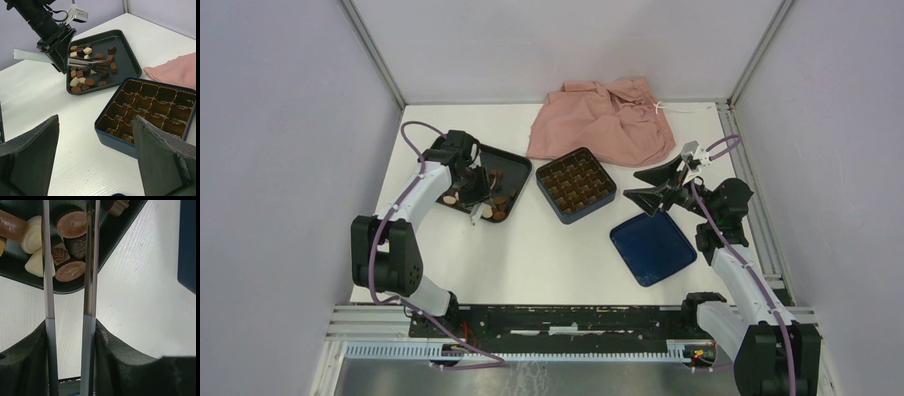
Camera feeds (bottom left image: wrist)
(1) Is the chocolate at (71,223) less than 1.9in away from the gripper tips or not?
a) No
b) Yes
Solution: a)
